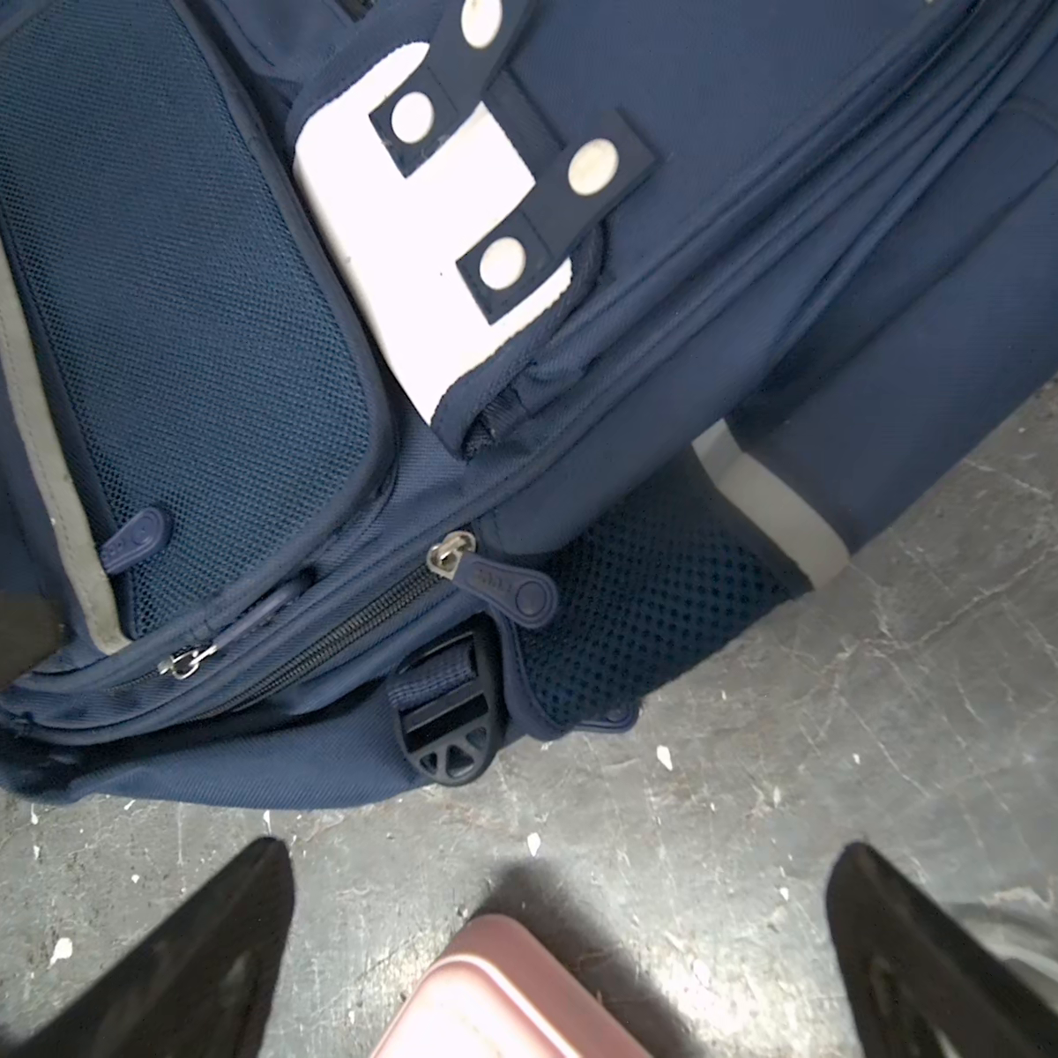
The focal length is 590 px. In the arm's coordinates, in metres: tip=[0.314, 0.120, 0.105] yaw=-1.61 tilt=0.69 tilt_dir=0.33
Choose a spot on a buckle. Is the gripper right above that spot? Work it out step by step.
Buckle: pixel (450, 733)
Where the gripper would land: (649, 754)
Gap right in the picture ≈ -0.045 m
Gap up in the picture ≈ 0.010 m
Picture right, in the arm's axes = (cos(yaw), sin(yaw)) = (cos(-1.61), sin(-1.61)) = (-0.039, -0.999)
Picture up, in the arm's axes = (-sin(yaw), cos(yaw)) = (0.999, -0.039)
Move = gap right · picture right + gap up · picture up = -0.045 · (-0.039, -0.999) + 0.010 · (0.999, -0.039) = (0.012, 0.045) m
Goal = tip + move = (0.314, 0.120) + (0.012, 0.045) = (0.326, 0.165) m
Distance to move = √(0.012² + 0.045²) = 0.047 m
Lined up (within 0.02 m)? 0.047 ≥ 0.02, so no
